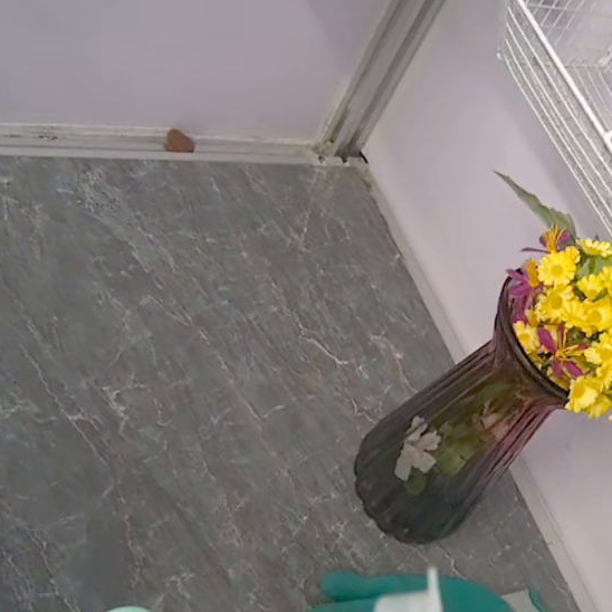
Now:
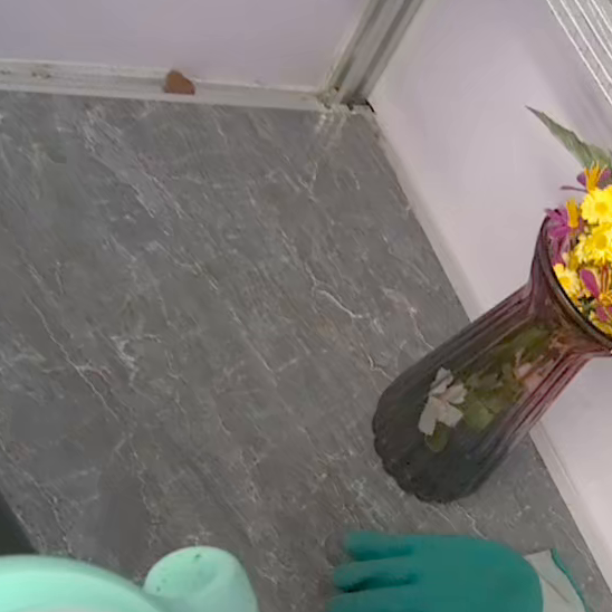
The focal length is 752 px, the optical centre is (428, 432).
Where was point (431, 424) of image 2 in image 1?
[406, 470]
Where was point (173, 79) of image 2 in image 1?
[173, 138]
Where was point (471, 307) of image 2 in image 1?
[454, 354]
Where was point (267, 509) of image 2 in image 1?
[248, 551]
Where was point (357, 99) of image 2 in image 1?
[351, 151]
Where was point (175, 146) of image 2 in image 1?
[171, 203]
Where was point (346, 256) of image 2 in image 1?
[334, 304]
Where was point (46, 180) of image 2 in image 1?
[46, 239]
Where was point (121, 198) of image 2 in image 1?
[117, 254]
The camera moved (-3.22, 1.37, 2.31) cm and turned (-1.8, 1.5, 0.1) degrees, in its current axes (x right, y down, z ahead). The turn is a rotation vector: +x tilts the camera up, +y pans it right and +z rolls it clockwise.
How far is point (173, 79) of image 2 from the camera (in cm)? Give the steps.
Same point in image 1: (173, 138)
Lens distortion: small, but non-square pixels can throw off triangulation
Depth ≈ 65.5 cm
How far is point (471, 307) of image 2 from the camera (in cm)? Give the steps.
Same point in image 1: (454, 354)
Lens distortion: small, but non-square pixels can throw off triangulation
Depth ≈ 70.7 cm
